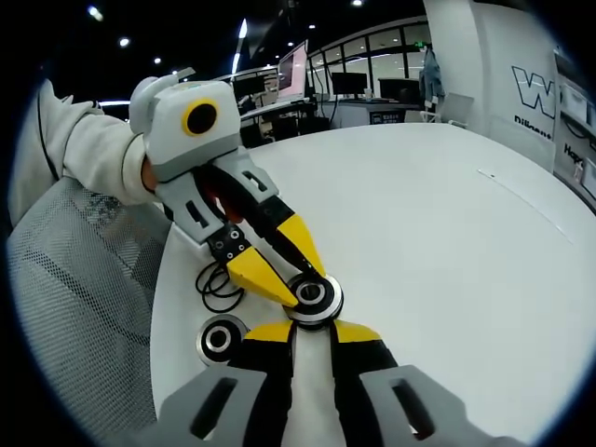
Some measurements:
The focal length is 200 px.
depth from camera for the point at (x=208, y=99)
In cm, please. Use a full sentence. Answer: As far as I can tell, the point at (x=208, y=99) is 8.5 centimeters from the camera.
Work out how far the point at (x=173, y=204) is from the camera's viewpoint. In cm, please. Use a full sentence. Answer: The camera sees the point at (x=173, y=204) at a depth of 11.2 centimeters.
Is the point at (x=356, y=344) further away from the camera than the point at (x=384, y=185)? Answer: no
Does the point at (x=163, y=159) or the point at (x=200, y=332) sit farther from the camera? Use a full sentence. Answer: Between the point at (x=163, y=159) and the point at (x=200, y=332), the object deeper in the scene is the point at (x=200, y=332).
